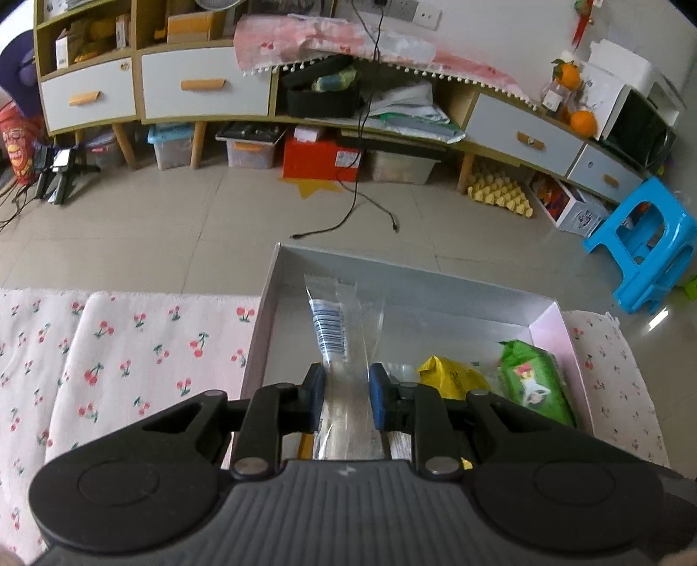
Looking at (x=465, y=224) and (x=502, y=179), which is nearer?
(x=465, y=224)

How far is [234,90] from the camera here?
669 millimetres

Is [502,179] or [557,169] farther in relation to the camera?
[502,179]

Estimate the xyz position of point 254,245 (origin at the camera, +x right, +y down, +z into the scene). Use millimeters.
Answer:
(-214, -117, 730)

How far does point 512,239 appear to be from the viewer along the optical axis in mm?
946

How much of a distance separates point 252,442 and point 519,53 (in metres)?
1.306

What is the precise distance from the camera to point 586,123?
0.741 metres

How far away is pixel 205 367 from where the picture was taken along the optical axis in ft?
0.658

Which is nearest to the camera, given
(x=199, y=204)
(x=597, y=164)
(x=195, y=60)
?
(x=195, y=60)

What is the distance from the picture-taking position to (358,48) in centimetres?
61.9

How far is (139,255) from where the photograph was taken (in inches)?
25.69

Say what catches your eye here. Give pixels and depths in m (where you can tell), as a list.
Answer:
- clear packet (344, 348)
- pink box (566, 335): 0.232 m

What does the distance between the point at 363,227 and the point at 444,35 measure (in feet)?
2.415

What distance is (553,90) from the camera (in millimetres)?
715

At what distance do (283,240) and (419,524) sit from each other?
2.461 feet

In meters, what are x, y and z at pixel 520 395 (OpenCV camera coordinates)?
(0.123, 0.070, 0.199)

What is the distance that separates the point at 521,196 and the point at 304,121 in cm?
84.8

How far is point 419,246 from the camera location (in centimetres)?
82.5
